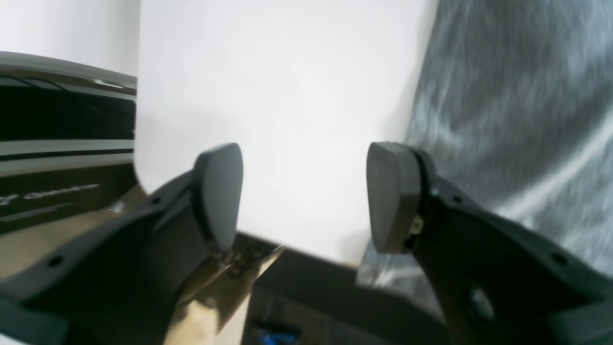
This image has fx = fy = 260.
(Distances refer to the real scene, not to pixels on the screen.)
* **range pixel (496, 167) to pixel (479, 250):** 15.3 centimeters.
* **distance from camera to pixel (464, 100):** 18.8 centimeters.
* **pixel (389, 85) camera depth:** 20.9 centimeters.
